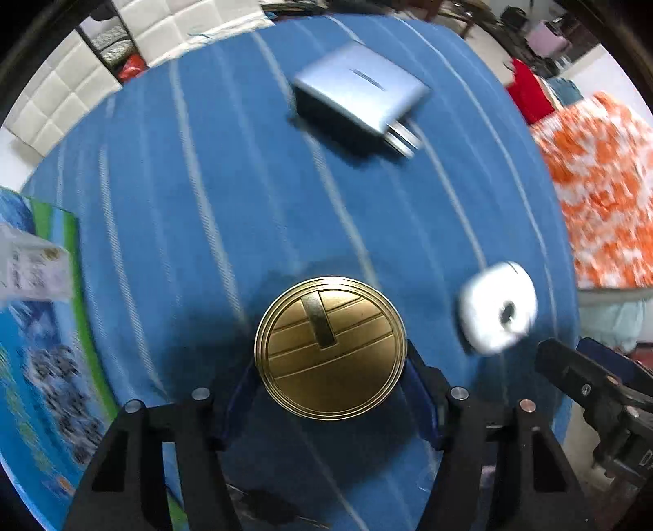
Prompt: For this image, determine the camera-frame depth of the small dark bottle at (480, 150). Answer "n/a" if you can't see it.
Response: n/a

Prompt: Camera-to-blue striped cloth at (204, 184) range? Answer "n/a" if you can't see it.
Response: around 0.125 meters

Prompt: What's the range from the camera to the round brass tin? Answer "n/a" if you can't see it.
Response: around 0.096 meters

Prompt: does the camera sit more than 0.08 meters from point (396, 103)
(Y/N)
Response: Y

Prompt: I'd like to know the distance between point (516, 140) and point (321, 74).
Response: around 0.168 meters

